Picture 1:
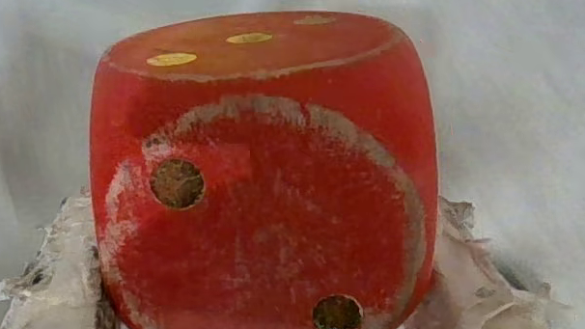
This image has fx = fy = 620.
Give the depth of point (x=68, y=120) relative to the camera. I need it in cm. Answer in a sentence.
It's roughly 30.0 centimeters from the lens.
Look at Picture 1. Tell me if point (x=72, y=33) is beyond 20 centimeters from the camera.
yes
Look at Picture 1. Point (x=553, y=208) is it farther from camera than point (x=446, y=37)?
yes
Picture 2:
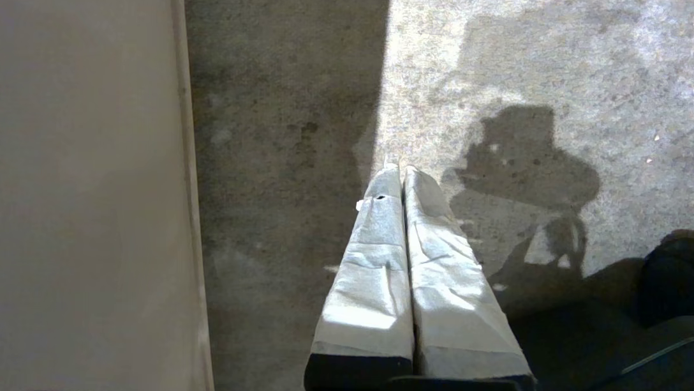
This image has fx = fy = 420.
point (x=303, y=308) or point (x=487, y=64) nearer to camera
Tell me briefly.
point (x=487, y=64)
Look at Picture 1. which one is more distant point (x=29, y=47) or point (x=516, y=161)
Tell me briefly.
Looks like point (x=516, y=161).
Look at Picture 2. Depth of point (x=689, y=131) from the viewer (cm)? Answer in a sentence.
I'd say 39.7 centimeters.
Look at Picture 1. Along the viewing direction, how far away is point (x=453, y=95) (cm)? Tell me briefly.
Looks like 30.0 centimeters.
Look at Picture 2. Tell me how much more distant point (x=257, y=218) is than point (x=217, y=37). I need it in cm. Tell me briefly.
About 7.2 centimeters.
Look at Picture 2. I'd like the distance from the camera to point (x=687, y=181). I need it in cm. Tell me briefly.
Approximately 41.6 centimeters.
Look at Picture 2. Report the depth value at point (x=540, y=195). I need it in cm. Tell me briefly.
Looks like 43.7 centimeters.
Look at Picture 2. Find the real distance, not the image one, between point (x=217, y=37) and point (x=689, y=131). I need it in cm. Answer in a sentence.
It comes to 47.4 centimeters.
